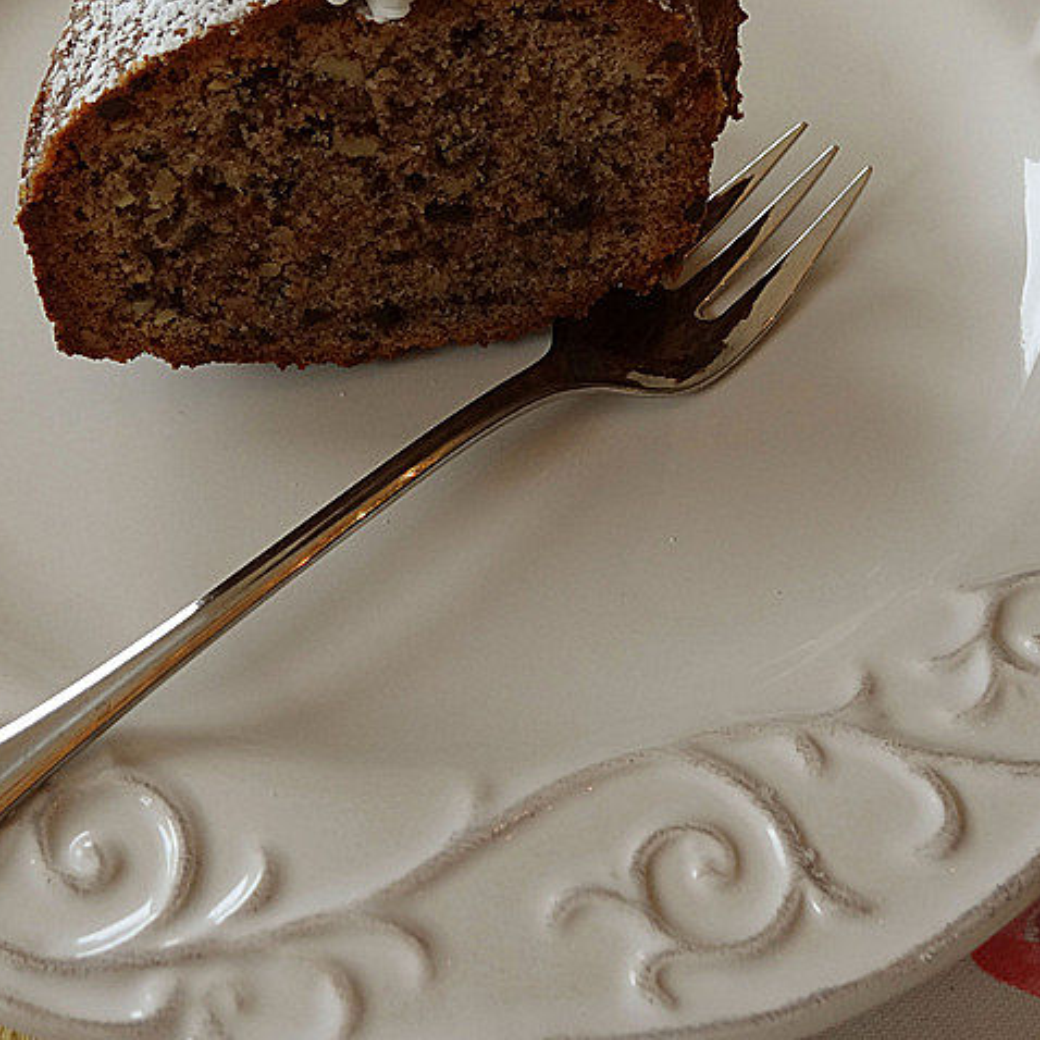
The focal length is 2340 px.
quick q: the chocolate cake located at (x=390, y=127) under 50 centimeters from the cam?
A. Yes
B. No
A
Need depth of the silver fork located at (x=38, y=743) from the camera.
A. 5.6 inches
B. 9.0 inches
B
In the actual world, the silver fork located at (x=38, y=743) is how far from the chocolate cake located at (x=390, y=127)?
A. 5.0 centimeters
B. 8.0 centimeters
B
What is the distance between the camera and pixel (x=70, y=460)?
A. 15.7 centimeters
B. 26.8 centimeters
B
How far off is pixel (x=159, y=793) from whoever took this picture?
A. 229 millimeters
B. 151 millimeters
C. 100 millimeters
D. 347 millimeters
A
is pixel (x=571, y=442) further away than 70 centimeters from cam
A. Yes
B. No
B
